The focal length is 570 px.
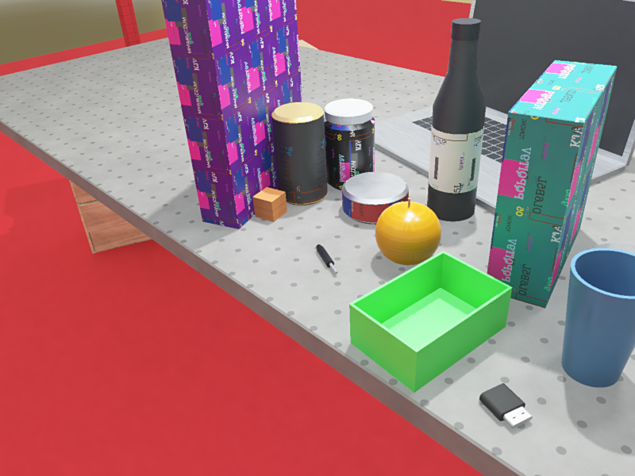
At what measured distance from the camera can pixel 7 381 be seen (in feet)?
4.877

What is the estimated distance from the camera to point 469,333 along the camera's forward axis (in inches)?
19.55

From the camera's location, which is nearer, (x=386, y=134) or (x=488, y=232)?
(x=488, y=232)

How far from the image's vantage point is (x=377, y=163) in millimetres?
859

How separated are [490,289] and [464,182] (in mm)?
183

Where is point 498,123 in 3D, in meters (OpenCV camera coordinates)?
(0.298, -0.188, 0.933)

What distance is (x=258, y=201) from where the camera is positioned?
2.369 ft

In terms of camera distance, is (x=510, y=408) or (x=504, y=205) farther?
(x=504, y=205)

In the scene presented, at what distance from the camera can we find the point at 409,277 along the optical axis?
1.791 feet

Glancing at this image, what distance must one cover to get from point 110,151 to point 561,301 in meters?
0.732

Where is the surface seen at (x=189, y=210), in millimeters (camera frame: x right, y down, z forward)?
(-172, -37, 764)

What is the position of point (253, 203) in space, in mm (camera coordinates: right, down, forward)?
(-82, -44, 729)

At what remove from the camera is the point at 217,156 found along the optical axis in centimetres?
66.8

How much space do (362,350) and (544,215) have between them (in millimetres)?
204

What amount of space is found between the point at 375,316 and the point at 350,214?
20.7 cm

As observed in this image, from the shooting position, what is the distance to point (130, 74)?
133.8 cm

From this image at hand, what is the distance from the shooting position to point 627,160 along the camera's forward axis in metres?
0.783

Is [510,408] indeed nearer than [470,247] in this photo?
Yes

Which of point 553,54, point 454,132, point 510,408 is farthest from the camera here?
point 553,54

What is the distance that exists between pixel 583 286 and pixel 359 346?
19.6 cm

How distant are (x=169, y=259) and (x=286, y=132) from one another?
133.3cm

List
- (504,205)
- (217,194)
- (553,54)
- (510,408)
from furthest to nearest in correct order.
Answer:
(553,54), (217,194), (504,205), (510,408)

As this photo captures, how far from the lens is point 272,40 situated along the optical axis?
704 millimetres
